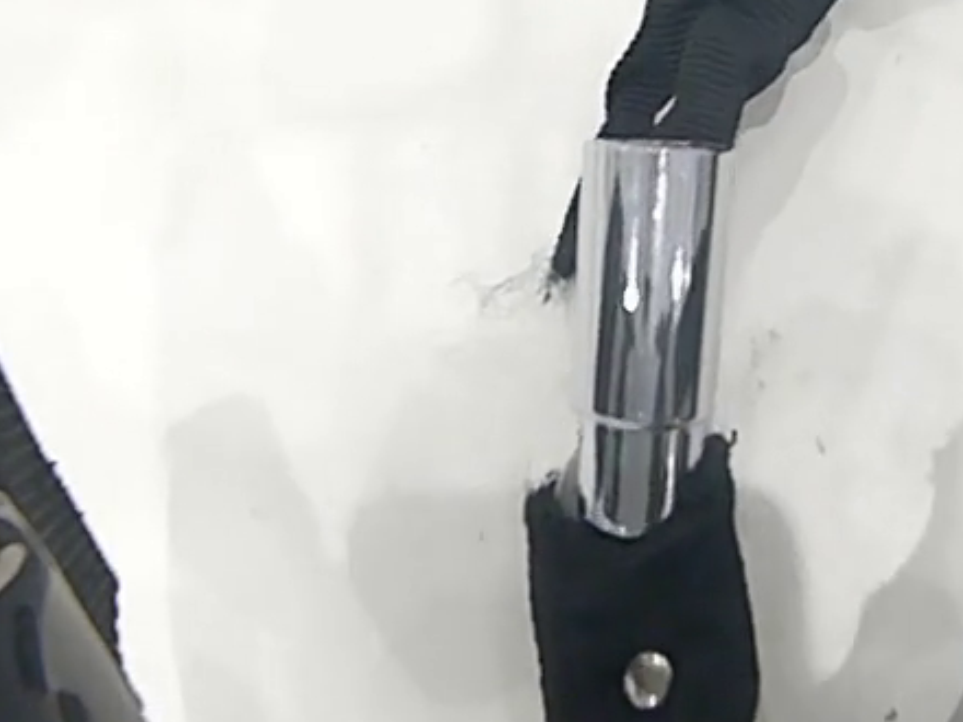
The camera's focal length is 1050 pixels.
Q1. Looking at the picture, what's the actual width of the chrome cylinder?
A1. Close to 1.6 centimetres.

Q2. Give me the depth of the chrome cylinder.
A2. About 12.5 centimetres from the camera.

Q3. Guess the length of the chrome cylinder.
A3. It measures roughly 4.8 centimetres.

